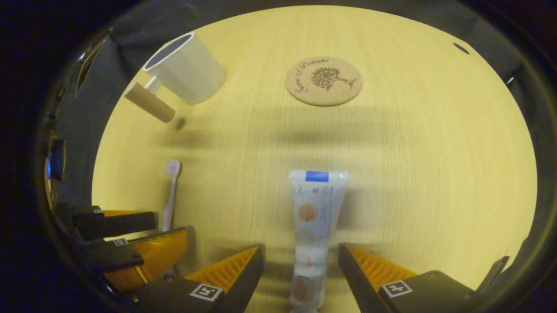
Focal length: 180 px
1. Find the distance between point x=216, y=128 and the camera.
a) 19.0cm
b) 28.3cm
a
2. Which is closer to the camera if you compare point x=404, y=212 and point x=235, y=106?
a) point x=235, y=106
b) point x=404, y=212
b
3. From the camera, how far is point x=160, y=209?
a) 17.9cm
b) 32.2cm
a
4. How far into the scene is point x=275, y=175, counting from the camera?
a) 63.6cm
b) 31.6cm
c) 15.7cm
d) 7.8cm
c
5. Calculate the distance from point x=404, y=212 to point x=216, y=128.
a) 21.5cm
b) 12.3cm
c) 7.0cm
a
